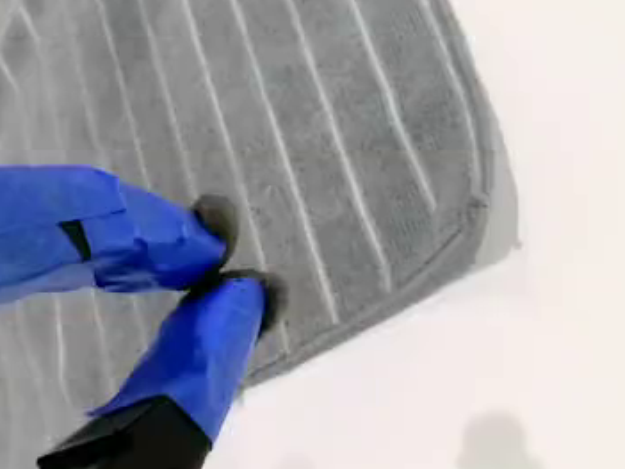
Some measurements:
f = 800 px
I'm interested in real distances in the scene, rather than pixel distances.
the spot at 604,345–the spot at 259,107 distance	6.5 inches
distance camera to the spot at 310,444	11.4 inches
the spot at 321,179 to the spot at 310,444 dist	3.8 inches
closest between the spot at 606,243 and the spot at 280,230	the spot at 606,243
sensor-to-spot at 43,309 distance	15.6 inches
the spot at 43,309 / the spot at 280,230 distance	6.0 inches
